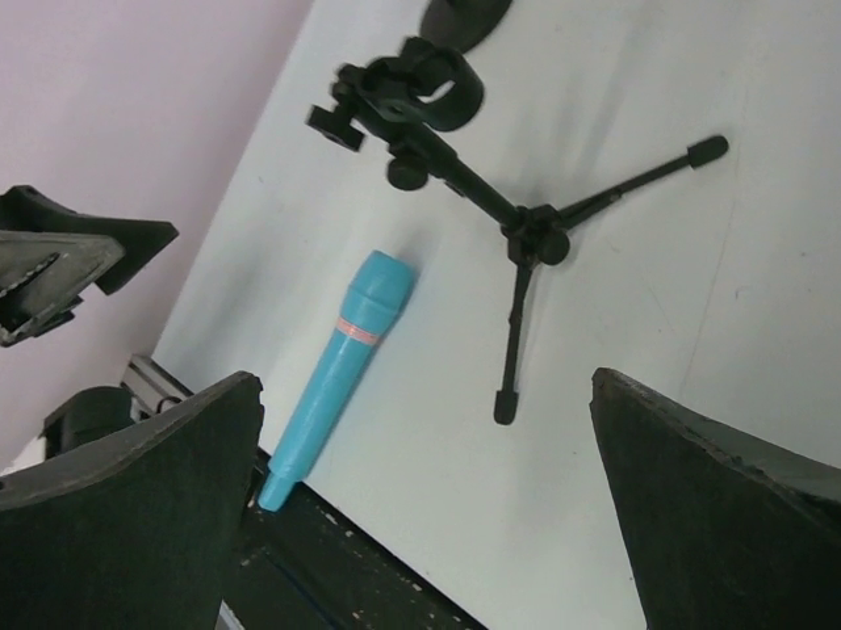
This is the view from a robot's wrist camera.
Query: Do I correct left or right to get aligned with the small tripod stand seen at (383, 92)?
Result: Left
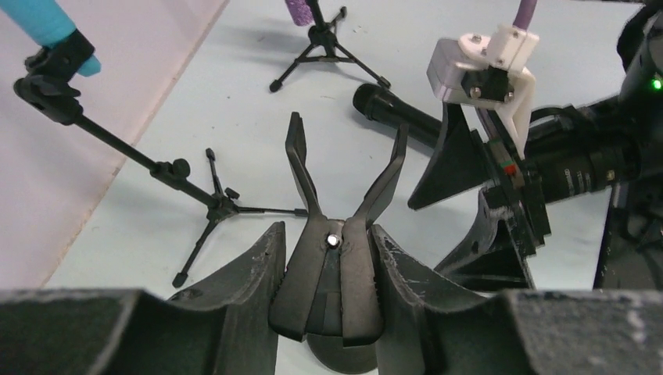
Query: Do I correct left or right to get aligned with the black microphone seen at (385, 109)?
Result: Right
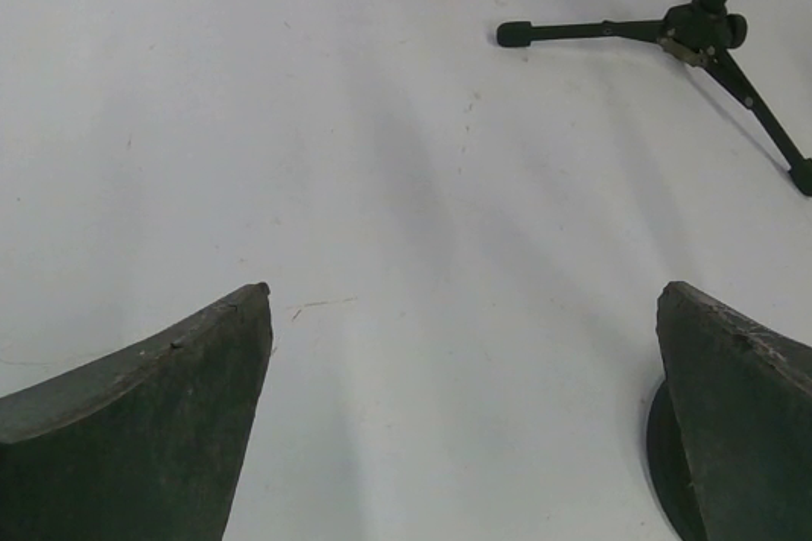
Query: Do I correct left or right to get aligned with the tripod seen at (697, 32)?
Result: Right
